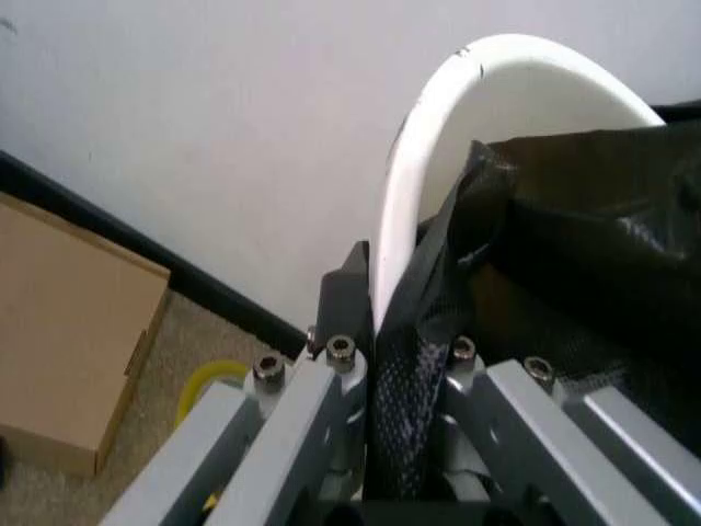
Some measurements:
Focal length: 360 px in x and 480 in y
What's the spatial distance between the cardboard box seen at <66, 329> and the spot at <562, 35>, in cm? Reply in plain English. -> Straight-line distance, the cardboard box seen at <66, 329> to the spot at <562, 35>: 54.7 centimeters.
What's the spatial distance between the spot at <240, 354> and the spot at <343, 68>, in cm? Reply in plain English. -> Straight-line distance, the spot at <240, 354> to the spot at <343, 68>: 33.0 centimeters.
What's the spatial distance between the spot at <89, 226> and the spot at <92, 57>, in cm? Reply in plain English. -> Straight-line distance, the spot at <89, 226> to the spot at <92, 57>: 17.7 centimeters.
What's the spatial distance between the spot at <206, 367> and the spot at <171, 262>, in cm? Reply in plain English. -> Straight-line distance, the spot at <206, 367> to the spot at <171, 262>: 12.8 centimeters.
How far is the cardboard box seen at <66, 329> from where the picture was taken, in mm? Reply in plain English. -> The estimated depth of the cardboard box seen at <66, 329> from the camera is 378 millimeters.
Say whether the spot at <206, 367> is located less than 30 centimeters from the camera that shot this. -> no
